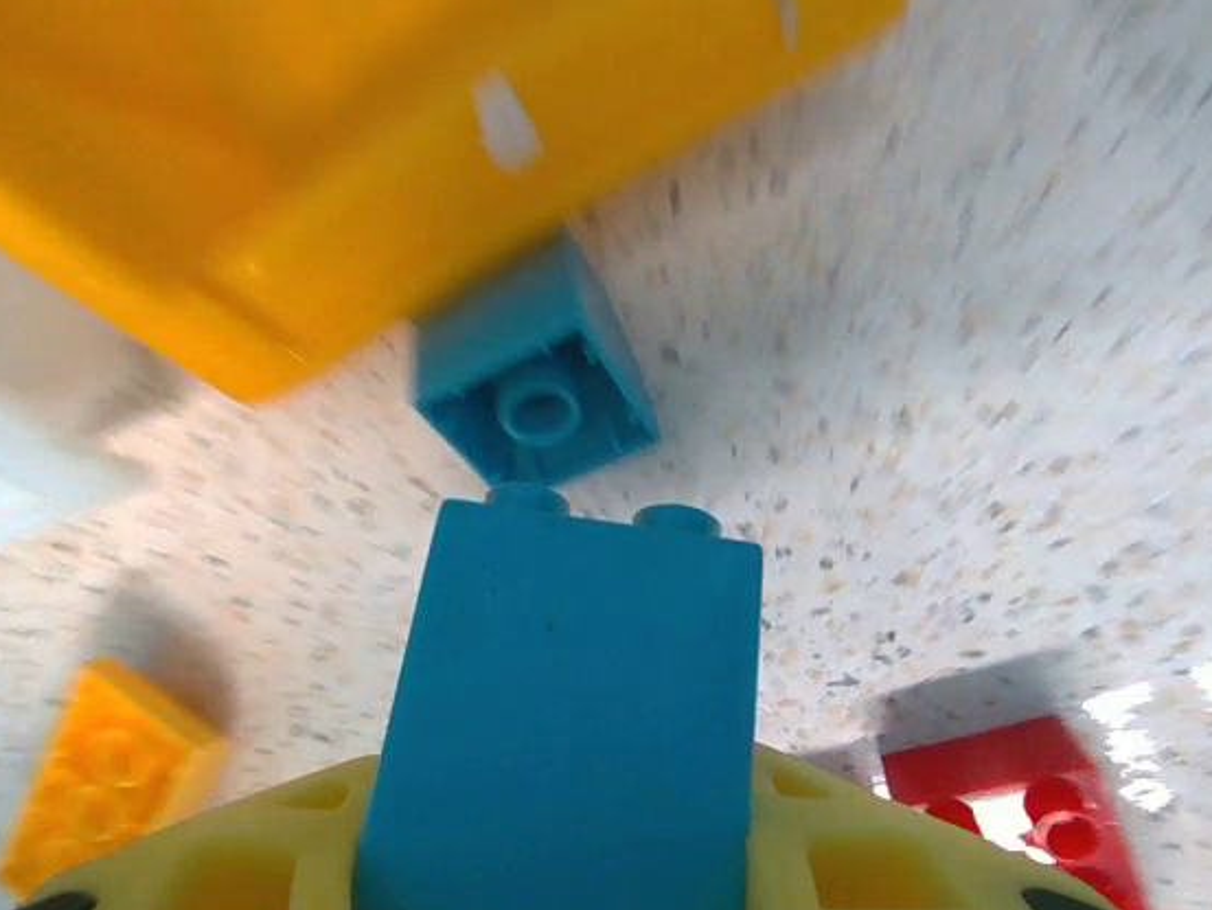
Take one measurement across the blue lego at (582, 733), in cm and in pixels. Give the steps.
Actual size ≈ 3.3 cm
Edge pixels: (393, 707), (751, 757)
Size in pixels = sqrt((751 - 393)^2 + (757 - 707)^2) = 361 px
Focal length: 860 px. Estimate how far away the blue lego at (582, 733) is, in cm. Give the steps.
Depth = focal length * actual size / size in pixels = 860 * 3.3 / 361 = 7.9 cm
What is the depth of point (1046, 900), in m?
0.061
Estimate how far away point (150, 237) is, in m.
0.130
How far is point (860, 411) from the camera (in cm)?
15.1
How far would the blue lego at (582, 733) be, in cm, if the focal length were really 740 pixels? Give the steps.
Depth = focal length * actual size / size in pixels = 740 * 3.3 / 361 = 6.8 cm
